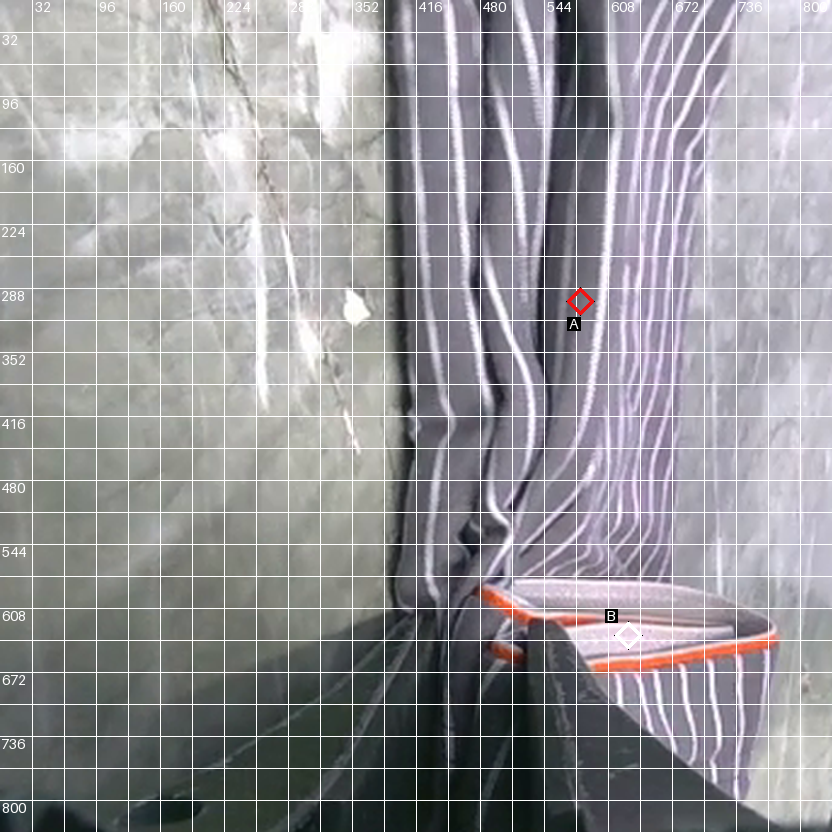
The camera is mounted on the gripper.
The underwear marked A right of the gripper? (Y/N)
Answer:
Y
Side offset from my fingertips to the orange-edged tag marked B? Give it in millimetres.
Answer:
26 mm right
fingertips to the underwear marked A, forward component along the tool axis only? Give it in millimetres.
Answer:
~50 mm
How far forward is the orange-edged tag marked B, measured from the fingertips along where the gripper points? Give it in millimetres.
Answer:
~9 mm
